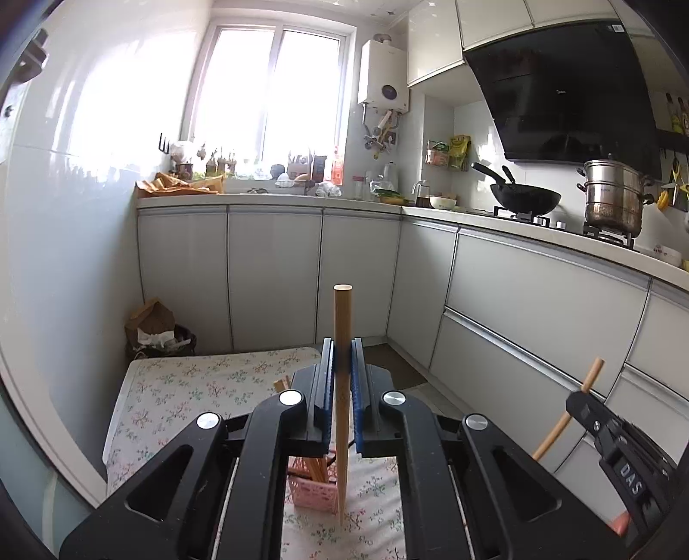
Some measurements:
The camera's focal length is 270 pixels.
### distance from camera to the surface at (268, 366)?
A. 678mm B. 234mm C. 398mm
A

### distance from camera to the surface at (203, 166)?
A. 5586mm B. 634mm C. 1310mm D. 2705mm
C

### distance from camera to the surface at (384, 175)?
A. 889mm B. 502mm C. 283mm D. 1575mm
D

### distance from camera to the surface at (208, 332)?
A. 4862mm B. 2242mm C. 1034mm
C

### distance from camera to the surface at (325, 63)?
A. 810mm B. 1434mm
B

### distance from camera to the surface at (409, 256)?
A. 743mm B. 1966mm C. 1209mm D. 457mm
C

